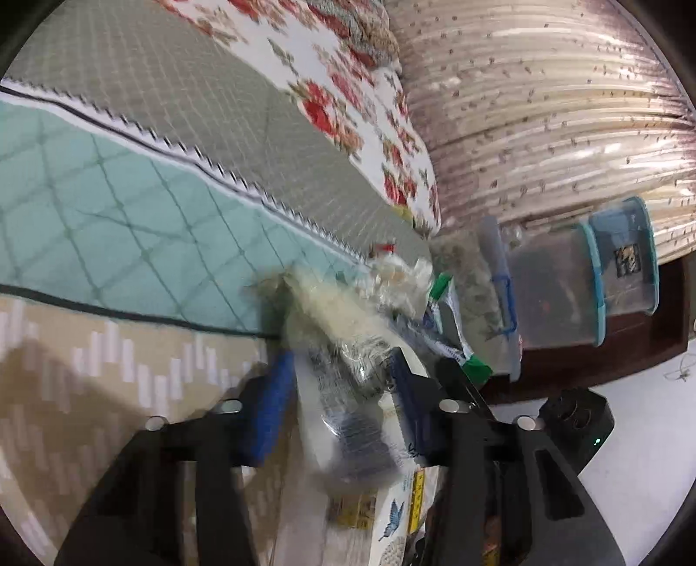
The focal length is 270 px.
does the spot at pixel column 381, row 76 sit closer to the lens than the spot at pixel column 408, row 226 does
Answer yes or no. no
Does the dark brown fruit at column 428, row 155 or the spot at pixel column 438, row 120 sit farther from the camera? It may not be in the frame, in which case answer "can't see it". can't see it
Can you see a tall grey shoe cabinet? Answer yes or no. no
Any crinkly white wrapper in view? Answer yes or no. yes
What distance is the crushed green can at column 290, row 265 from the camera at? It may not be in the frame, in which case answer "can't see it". can't see it
